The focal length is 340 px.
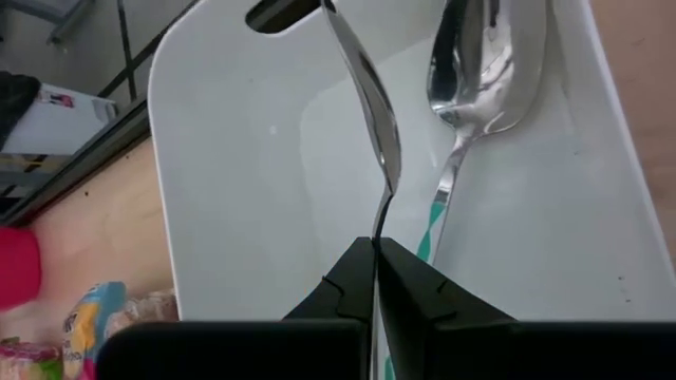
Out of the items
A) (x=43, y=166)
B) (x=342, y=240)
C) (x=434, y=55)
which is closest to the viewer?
(x=434, y=55)

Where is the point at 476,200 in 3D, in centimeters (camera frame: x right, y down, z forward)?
(5.4, 0.3, 13.5)

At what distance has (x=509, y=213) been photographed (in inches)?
5.07

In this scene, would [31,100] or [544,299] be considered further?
[31,100]

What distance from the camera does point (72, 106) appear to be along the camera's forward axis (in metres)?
1.836

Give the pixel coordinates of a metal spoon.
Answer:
(369, 95)

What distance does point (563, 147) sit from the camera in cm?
11.5

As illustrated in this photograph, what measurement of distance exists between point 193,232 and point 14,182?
2748 millimetres

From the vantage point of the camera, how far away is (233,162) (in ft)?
0.490

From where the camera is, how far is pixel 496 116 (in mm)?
116

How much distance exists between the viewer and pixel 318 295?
0.221 feet

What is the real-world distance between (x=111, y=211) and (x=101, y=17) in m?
2.600

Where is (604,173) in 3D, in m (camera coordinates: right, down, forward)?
(0.085, -0.006, 0.109)

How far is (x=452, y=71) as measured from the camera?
0.116 m

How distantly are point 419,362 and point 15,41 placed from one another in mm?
4476

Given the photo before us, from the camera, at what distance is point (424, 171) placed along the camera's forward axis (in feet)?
0.482

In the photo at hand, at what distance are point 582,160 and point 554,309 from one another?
5.3cm

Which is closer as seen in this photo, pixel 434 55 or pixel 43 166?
pixel 434 55
